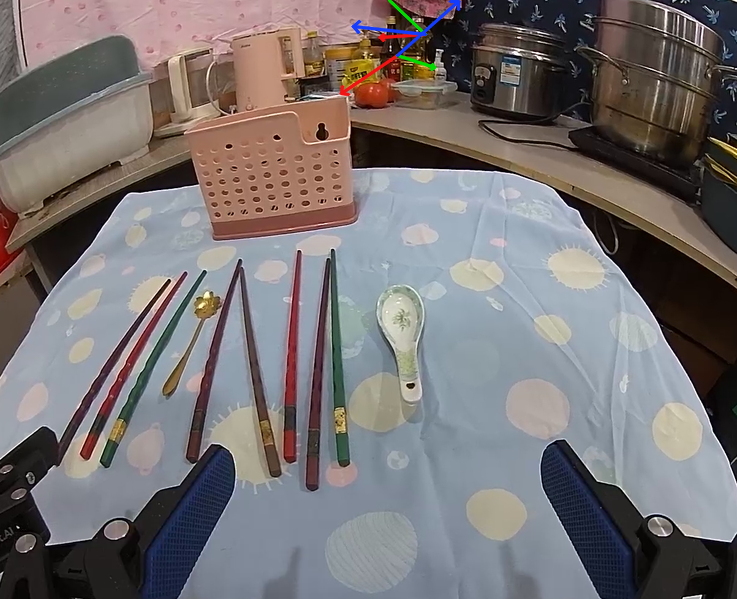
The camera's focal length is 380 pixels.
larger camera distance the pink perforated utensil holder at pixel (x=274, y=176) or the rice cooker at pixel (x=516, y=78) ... The rice cooker.
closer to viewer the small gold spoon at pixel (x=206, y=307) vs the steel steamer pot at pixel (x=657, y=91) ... The small gold spoon.
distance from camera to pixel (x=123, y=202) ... 57.4 cm.
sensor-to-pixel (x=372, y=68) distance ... 98.1 cm.
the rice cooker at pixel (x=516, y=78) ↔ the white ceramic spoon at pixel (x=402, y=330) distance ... 80.4 cm.
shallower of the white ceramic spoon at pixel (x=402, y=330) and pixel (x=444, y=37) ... The white ceramic spoon at pixel (x=402, y=330).
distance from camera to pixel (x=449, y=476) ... 19.9 cm.
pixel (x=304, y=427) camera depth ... 23.7 cm.
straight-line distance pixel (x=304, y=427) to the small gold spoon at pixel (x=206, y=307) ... 16.6 cm.
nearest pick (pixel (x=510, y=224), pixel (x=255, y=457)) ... Pixel (x=255, y=457).
